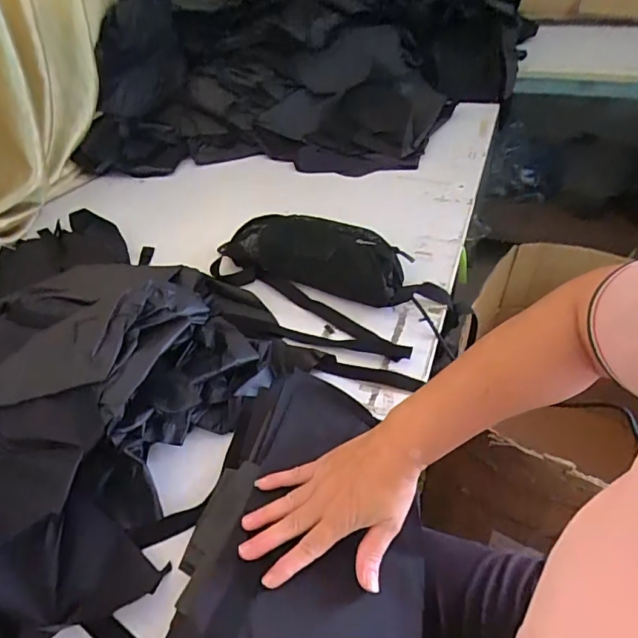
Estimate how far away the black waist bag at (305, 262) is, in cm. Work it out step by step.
Endpoints: (220, 246), (409, 300)
True size ~ 31.0 cm
Apparent size = sqrt((409 - 220)**2 + (300 - 246)**2) = 197 px
Focal length ~ 480 px
Distance from the camera = focal length * true size / apparent size = 480 * 31.0 / 197 = 75.5 cm
